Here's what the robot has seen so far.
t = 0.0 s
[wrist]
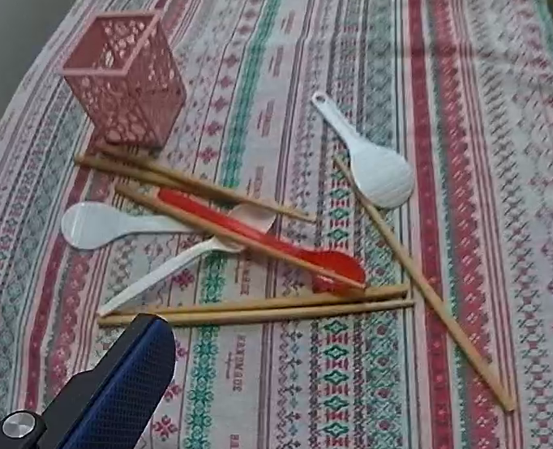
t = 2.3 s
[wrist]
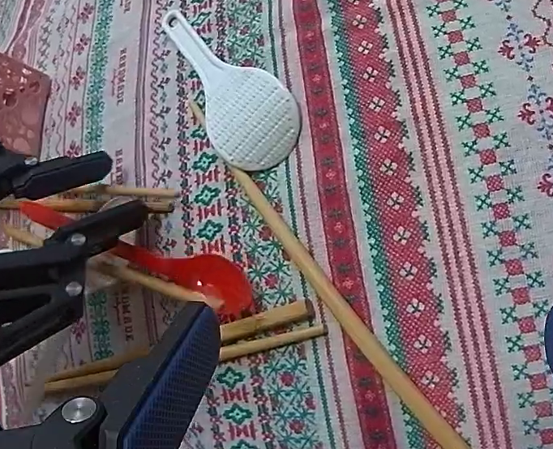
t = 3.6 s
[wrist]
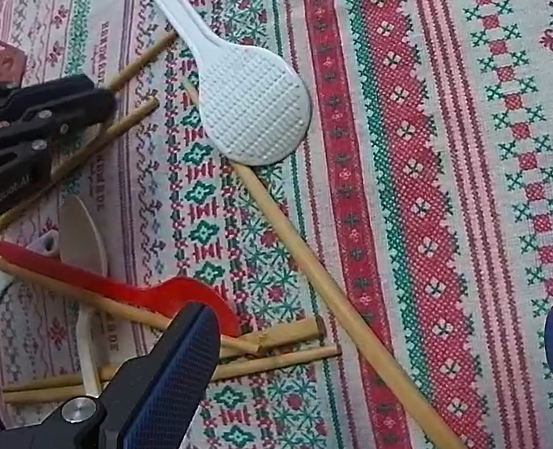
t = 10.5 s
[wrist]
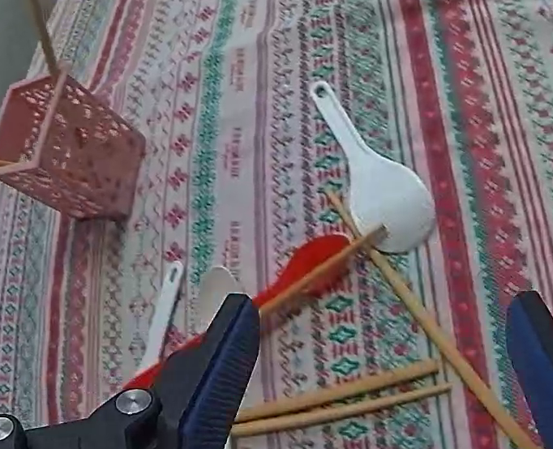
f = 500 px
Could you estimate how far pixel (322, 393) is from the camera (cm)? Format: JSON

{"result_cm": 26.7}

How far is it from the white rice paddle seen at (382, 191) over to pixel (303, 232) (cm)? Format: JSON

{"result_cm": 5.6}

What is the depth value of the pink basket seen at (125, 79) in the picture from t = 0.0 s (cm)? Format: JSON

{"result_cm": 37.1}

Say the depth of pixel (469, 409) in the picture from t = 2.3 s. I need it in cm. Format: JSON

{"result_cm": 17.5}

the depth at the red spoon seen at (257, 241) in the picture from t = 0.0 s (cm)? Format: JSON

{"result_cm": 37.0}

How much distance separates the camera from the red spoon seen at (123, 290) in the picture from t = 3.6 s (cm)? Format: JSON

{"result_cm": 22.8}

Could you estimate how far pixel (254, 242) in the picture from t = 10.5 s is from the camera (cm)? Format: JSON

{"result_cm": 31.9}

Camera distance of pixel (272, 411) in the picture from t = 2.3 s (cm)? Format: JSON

{"result_cm": 22.0}

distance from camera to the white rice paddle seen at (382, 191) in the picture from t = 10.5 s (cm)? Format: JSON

{"result_cm": 28.0}

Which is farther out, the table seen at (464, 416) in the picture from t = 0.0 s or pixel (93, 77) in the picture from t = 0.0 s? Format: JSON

{"result": "pixel (93, 77) in the picture from t = 0.0 s"}

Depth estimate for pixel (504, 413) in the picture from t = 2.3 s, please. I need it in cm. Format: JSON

{"result_cm": 16.7}

